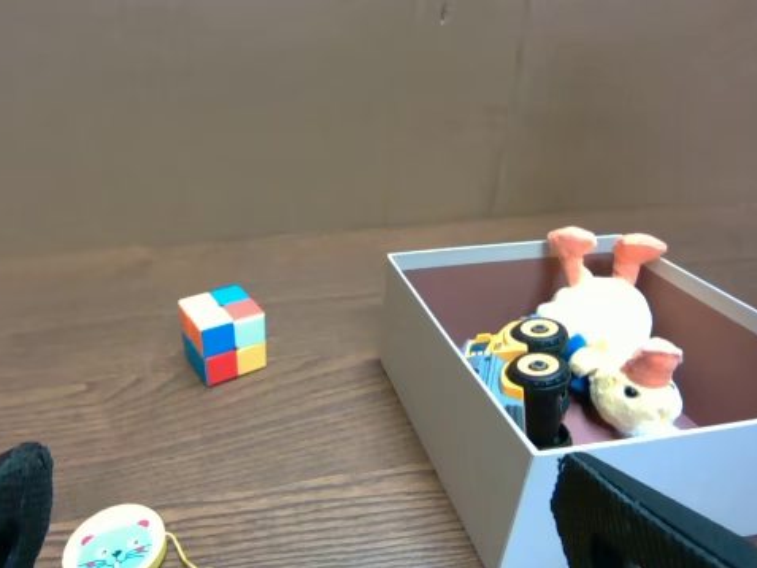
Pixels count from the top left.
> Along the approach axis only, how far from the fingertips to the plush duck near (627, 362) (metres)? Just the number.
0.199
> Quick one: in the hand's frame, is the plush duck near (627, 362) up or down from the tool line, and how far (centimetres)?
down: 11.3
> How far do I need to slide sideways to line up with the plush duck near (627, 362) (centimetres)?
right: 20.4
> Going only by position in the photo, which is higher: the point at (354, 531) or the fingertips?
the fingertips
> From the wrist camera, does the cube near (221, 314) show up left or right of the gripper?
left
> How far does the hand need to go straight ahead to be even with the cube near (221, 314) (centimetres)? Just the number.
25.3
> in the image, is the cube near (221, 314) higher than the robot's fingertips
yes
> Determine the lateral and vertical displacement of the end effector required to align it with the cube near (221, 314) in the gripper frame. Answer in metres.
left: 0.060, then down: 0.109
